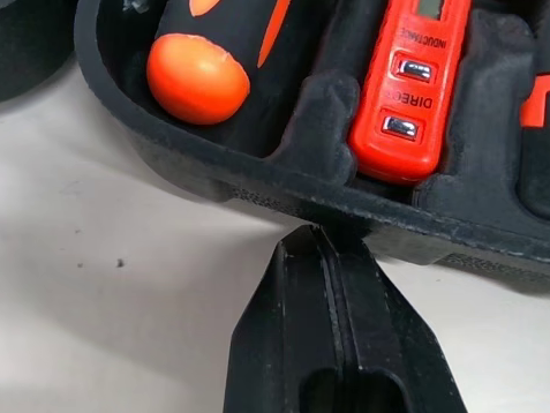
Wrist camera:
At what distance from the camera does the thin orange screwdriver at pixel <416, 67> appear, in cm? Maybe 9 centimetres.
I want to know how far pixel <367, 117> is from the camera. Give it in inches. Around 4 inches.
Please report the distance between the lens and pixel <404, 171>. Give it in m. I'd estimate 0.09 metres.
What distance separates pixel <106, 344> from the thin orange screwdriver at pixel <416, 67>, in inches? The distance is about 3 inches.
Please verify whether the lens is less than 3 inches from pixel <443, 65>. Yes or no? no
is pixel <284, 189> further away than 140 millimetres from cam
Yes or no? no
